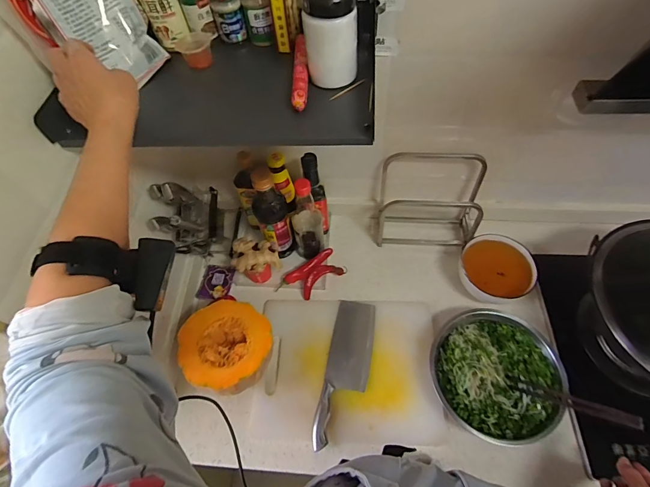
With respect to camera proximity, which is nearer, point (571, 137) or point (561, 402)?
point (561, 402)

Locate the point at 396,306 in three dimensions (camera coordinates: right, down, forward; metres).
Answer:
(0.157, 0.140, 0.788)

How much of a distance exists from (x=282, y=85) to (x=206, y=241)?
353 mm

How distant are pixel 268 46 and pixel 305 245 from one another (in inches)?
16.80

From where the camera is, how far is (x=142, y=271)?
34.0 centimetres

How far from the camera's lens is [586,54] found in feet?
1.96

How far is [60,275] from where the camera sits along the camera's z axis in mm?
295

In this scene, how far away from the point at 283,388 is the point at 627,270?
0.78 meters

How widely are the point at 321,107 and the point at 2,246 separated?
1.299ft

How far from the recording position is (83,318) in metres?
0.28

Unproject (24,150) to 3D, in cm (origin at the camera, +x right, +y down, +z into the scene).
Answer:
(-35.4, -11.0, 42.1)

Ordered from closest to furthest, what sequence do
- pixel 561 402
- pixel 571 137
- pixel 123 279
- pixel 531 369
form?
pixel 123 279 → pixel 561 402 → pixel 531 369 → pixel 571 137

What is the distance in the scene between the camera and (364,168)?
86.5cm

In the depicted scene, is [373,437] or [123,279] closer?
[123,279]

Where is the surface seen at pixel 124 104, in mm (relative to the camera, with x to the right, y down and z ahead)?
(-211, -147, 376)

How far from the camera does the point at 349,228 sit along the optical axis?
2.994ft

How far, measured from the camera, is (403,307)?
0.79 meters

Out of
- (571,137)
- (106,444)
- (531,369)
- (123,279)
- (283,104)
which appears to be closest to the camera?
(106,444)

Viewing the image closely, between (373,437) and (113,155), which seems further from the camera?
(373,437)

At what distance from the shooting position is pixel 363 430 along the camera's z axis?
0.69m

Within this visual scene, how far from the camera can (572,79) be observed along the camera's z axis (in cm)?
64.1

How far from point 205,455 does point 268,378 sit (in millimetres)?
175

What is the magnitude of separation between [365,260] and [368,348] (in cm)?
21.5
